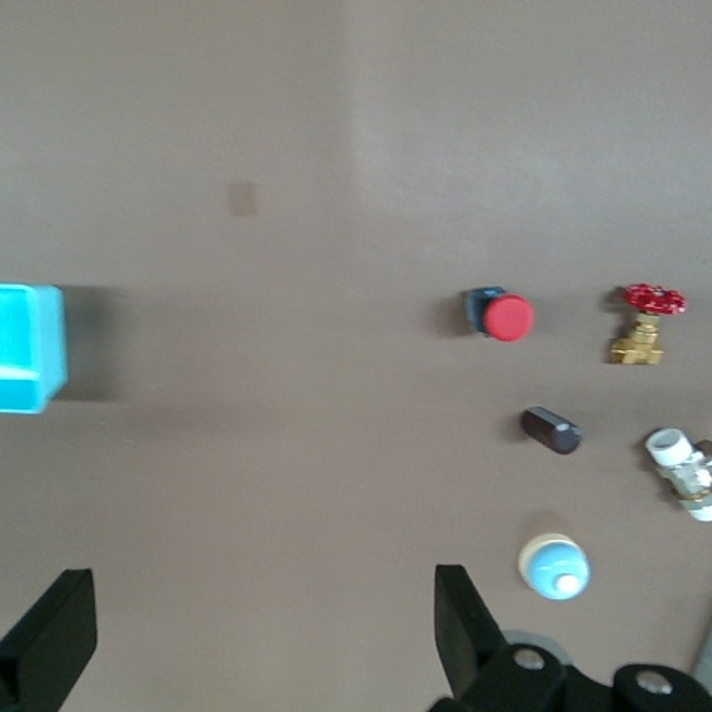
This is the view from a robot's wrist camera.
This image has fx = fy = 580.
1. Give the straight-line distance between the red button and the tool tip.
0.361 m
